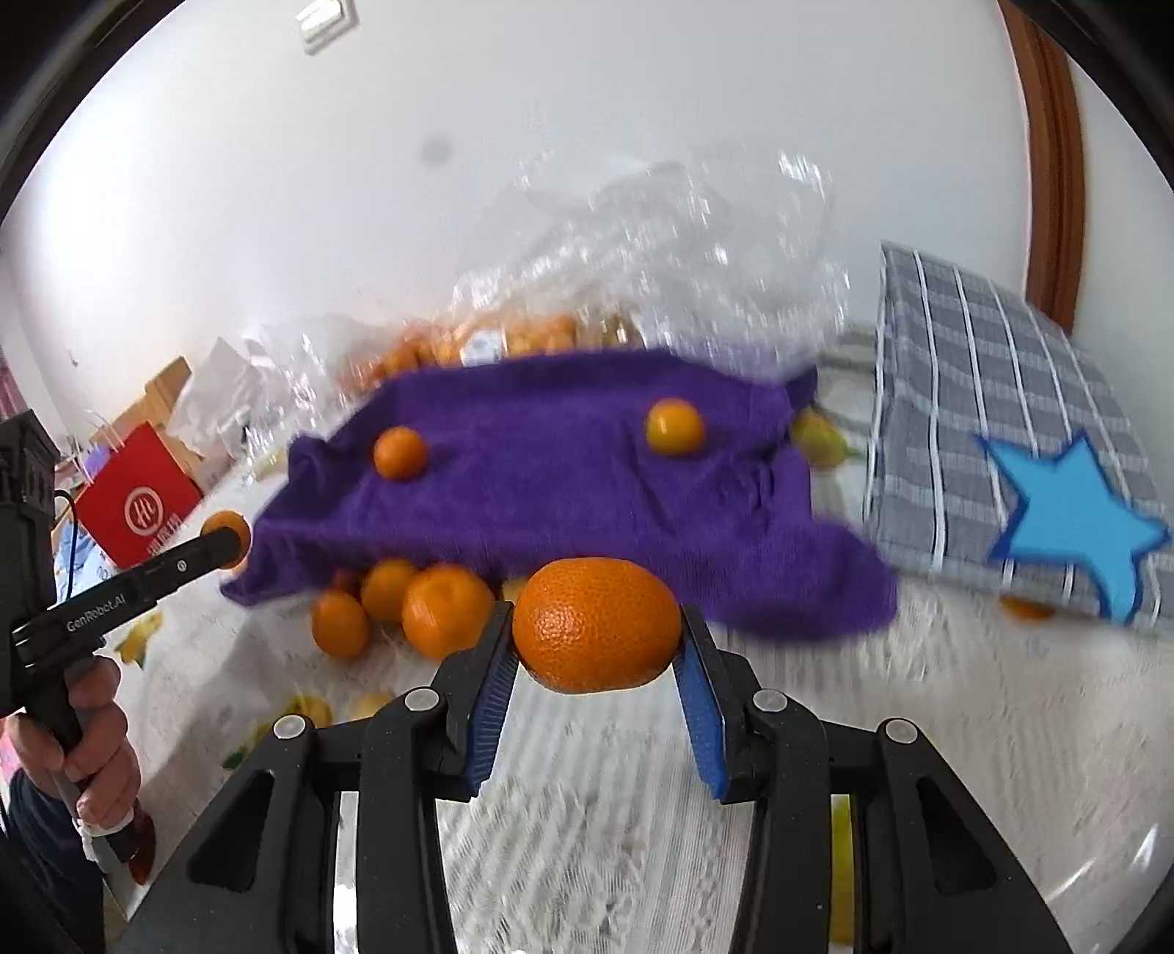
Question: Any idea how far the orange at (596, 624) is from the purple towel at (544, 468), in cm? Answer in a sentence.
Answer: A string stretched from the orange at (596, 624) to the purple towel at (544, 468) would measure 20 cm.

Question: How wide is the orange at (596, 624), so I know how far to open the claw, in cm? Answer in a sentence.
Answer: In reality, the orange at (596, 624) is 4 cm wide.

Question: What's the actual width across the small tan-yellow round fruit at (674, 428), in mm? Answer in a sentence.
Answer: The estimated width of the small tan-yellow round fruit at (674, 428) is 34 mm.

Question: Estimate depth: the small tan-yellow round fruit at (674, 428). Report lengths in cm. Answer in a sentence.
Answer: The camera is separated from the small tan-yellow round fruit at (674, 428) by 25 cm.

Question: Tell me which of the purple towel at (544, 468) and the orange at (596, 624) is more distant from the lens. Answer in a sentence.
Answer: Between the orange at (596, 624) and the purple towel at (544, 468), the one that lies farther from the camera is the purple towel.

